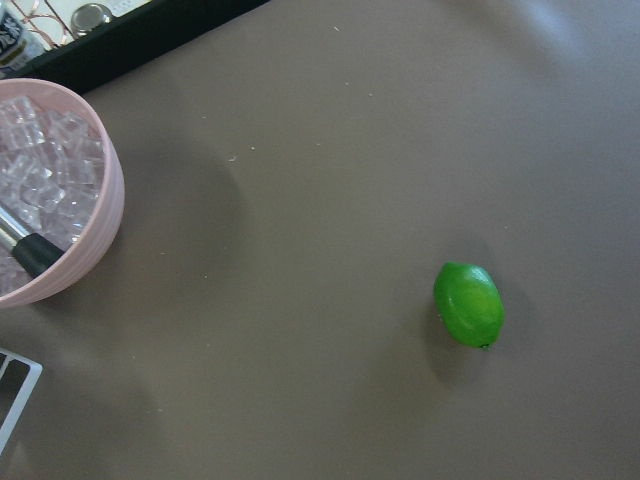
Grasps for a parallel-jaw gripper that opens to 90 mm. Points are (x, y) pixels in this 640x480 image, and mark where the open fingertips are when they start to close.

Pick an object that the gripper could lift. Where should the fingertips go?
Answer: [[420, 307], [507, 306]]

